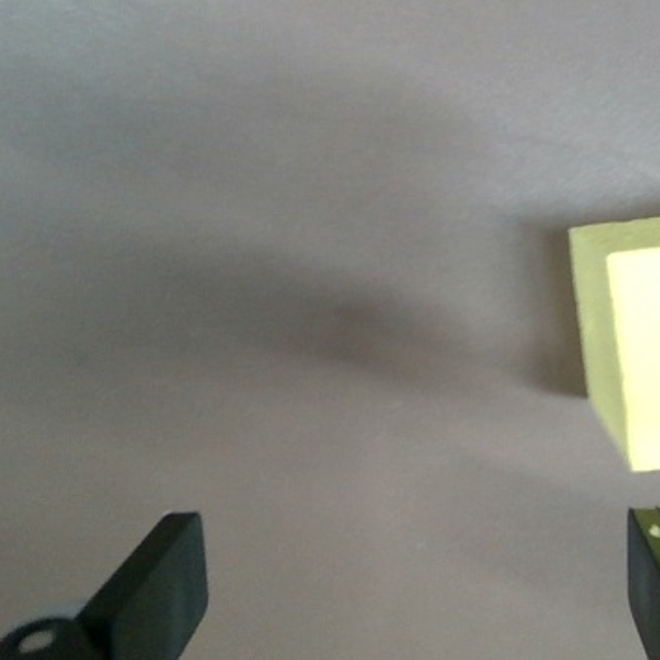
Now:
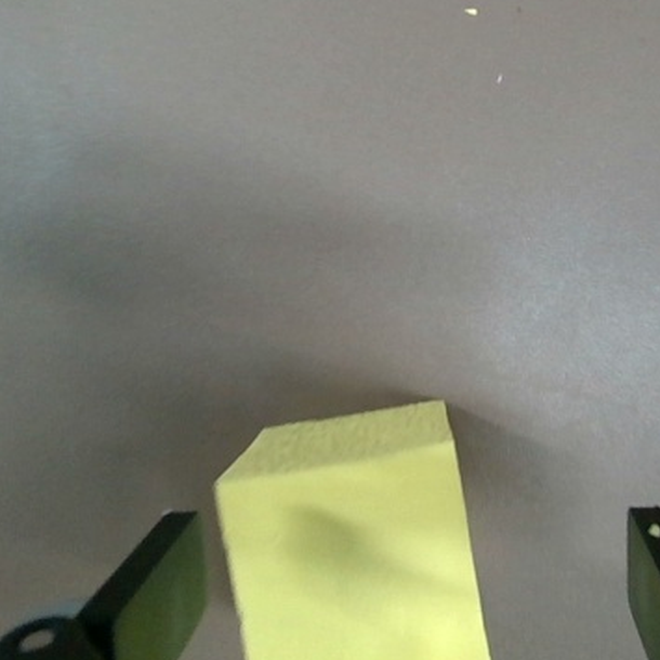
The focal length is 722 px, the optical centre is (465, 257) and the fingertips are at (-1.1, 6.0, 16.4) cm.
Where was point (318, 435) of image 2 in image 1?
[654, 227]
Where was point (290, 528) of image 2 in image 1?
out of view
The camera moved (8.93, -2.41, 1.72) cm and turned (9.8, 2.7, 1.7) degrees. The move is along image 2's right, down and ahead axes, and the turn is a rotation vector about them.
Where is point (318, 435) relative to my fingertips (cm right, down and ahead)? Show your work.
Same point in image 1: (654, 227)
Lens distortion: small
With the camera's turn undone = (654, 227) rotated by (-9.8, -2.7, -1.7) degrees = (620, 346)
Parallax in x = 620 - 318 = 302 px
Pixels from centre = 620 - 465 = 155 px
Depth = (focal length × move right - pixels from centre × move ahead) / parallax = (722 × 8.93 - 155 × 1.72) / 302 = (6447.46 - 266.6) / 302 = 6180.86 / 302 = 20.5 cm
Right of the camera = (x - centre x) × depth / focal length = (318 - 465) × 20.5 / 722 = -4.2 cm
Down from the camera = (y - centre y) × depth / focal length = (435 - 257) × 20.5 / 722 = 5.1 cm
From the fingertips = (right, down, depth) - fingertips = (-4.2, 5.1, 20.5) - (-1.1, 6.0, 16.4) = (-3.1, -0.9, 4.1) cm
Between the fingers? no
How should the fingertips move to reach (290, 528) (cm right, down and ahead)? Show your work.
Same point in image 1: out of view, so can't triangulate
Estimated depth ≈ 17.5 cm
Right of the camera = (x - centre x) × depth / focal length = (290 - 465) × 17.5 / 722 = -4.2 cm
Down from the camera = (y - centre y) × depth / focal length = (528 - 257) × 17.5 / 722 = 6.6 cm
From the fingertips = (right, down, depth) - fingertips = (-4.2, 6.6, 17.5) - (-1.1, 6.0, 16.4) = (-3.1, 0.6, 1.1) cm
Between the fingers? maybe
